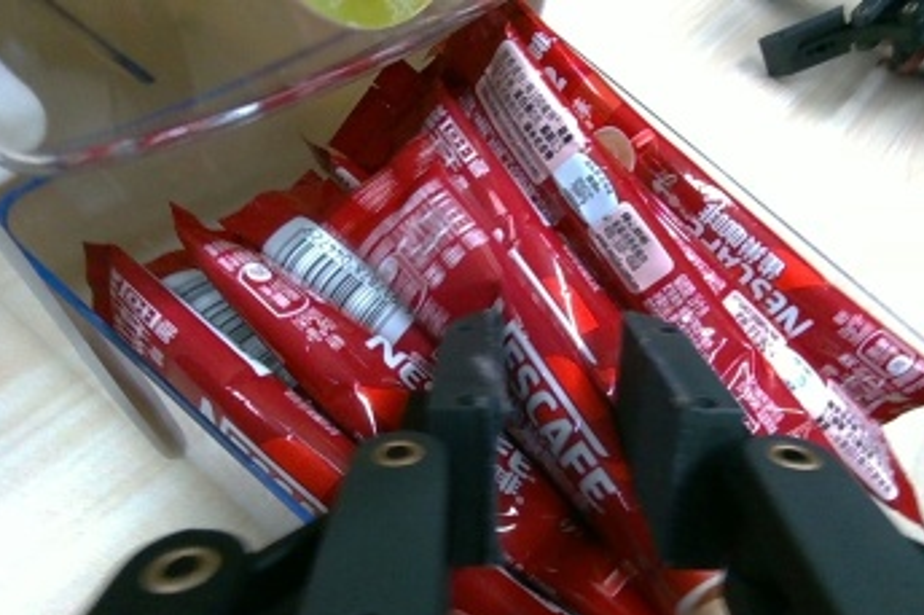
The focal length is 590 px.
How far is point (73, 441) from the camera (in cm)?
14.7
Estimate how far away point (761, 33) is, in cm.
33.9
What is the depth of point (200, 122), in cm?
7.6
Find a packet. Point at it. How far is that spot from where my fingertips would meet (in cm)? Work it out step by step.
Where the fingertips would meet: pixel (557, 361), depth ≈ 11.4 cm
Packet: pixel (256, 409), depth ≈ 9.4 cm
Ahead = object depth - fingertip depth = 9.4 - 11.4 = -2.0 cm
Right of the fingertips ≈ -5.0 cm
Down from the fingertips ≈ 0.7 cm
Straight-line distance = sqrt(ahead^2 + right^2 + down^2) = sqrt((-2.0)^2 + (-5.0)^2 + 0.7^2) = 5.4 cm
